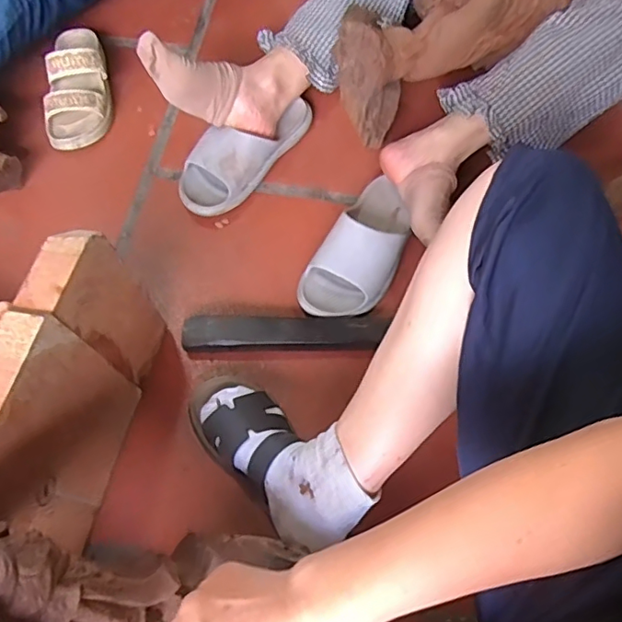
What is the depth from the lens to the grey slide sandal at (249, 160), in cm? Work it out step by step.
Edge pixels: (301, 97), (195, 214)
True span across the view ≈ 23.1 cm
Span in the image = √((301 - 195)² + (214 - 97)²) = 158 px
Focal length ≈ 540 px
Distance = focal length × true span / span in the image = 540 × 23.1 / 158 = 78.9 cm
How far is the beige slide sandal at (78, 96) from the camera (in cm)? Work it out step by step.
Edge pixels: (72, 28), (82, 148)
True span across the view ≈ 18.6 cm
Span in the image = √((82 - 72)² + (148 - 28)²) = 120 px
Distance = focal length × true span / span in the image = 540 × 18.6 / 120 = 83.7 cm
